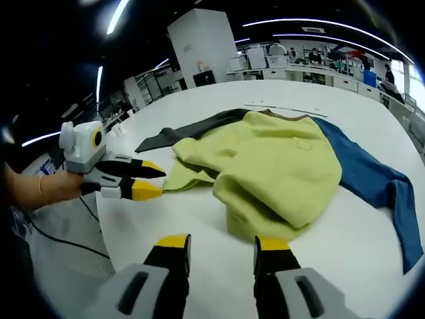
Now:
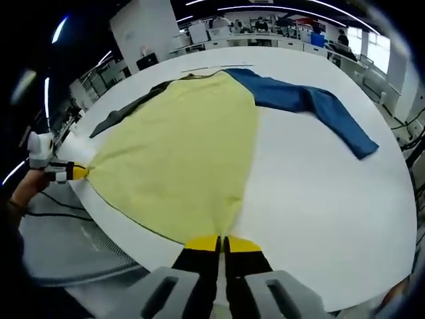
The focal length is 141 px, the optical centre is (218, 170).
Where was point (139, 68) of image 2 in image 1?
[196, 84]
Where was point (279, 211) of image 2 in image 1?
out of view
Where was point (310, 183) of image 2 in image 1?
out of view
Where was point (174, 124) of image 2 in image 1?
hidden
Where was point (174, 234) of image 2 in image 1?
out of view
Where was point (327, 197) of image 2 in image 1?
out of view
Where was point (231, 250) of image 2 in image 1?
on the gripper
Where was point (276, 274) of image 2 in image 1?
on the gripper
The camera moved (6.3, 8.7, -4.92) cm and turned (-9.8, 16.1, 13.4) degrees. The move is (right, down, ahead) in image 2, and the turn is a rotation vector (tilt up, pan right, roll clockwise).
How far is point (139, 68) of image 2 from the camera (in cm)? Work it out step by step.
Same point in image 1: (196, 84)
Lens distortion: too large to triangulate
Depth by eye ≈ 182.5 cm
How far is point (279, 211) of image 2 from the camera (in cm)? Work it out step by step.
Same point in image 1: out of view, so can't triangulate
Depth by eye ≈ 12.5 cm
